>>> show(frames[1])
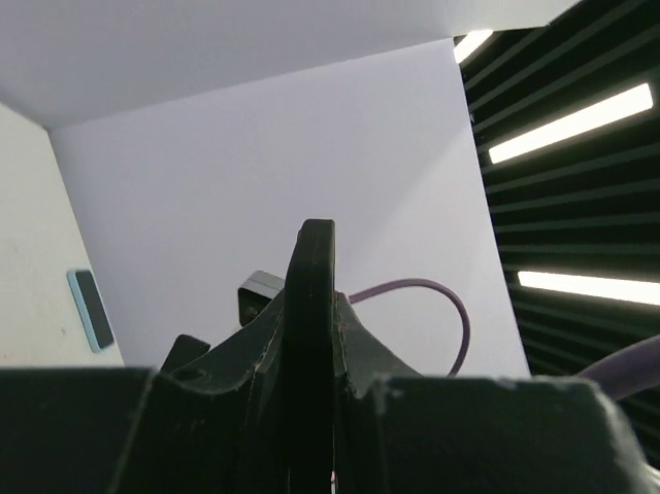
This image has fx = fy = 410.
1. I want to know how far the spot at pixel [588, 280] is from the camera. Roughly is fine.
~229 cm.
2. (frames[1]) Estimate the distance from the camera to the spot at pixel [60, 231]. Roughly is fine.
~71 cm.
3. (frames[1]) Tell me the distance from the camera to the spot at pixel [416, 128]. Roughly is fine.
~99 cm.
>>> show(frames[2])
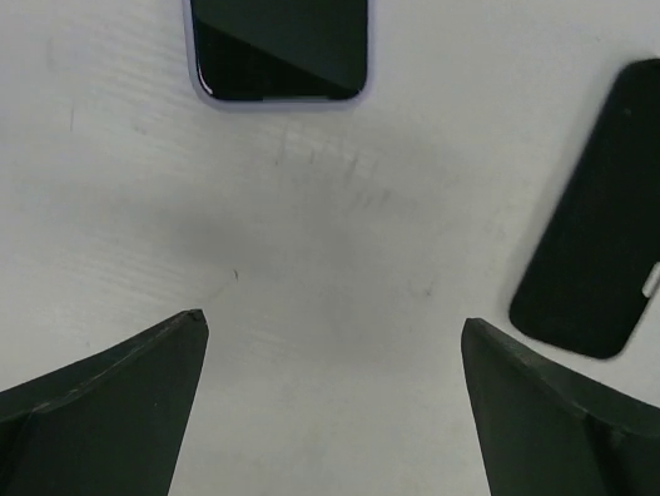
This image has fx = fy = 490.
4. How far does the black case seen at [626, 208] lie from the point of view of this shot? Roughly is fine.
~25 cm.
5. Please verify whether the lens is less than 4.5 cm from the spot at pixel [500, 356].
No.
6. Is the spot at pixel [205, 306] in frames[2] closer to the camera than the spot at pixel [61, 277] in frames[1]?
Yes.
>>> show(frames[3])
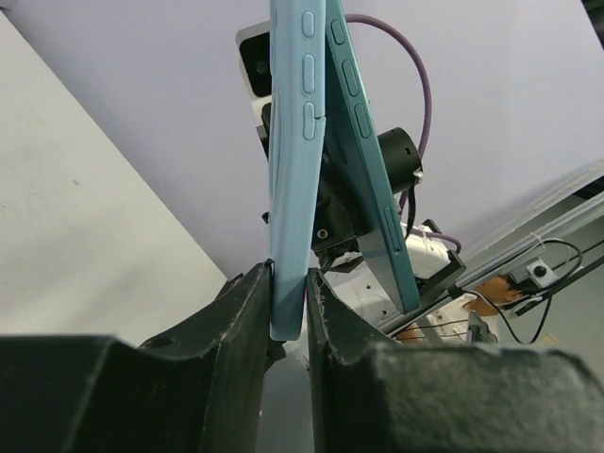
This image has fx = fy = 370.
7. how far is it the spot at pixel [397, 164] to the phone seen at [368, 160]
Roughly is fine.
~17 cm.
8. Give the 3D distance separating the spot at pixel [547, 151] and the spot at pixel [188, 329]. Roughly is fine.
~96 cm.
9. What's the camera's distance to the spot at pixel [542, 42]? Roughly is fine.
~75 cm.
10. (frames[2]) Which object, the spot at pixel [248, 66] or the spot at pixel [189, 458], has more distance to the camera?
The spot at pixel [189, 458].
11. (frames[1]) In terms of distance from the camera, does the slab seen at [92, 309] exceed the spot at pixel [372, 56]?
No.
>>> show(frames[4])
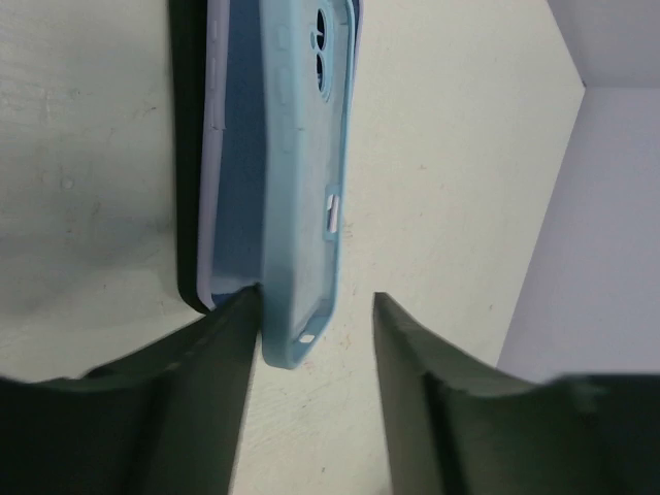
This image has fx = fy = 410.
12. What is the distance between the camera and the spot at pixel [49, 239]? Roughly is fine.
~14 cm.
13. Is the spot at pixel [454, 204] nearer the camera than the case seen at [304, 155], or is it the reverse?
The case seen at [304, 155].
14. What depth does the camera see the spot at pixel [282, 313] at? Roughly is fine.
~13 cm.
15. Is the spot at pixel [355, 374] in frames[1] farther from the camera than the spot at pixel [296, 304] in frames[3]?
No.
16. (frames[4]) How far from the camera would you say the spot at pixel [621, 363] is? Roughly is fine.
~73 cm.
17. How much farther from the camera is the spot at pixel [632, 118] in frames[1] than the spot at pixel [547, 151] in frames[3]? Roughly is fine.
94 cm.
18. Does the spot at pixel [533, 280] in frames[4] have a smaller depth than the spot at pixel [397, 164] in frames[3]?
No.
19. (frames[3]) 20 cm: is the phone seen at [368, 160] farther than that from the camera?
No.
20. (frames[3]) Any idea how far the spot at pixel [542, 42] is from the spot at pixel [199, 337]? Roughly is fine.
~94 cm.
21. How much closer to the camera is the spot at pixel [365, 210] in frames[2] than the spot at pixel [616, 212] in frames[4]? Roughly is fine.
49 cm.
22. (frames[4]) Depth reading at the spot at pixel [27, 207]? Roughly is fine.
~13 cm.
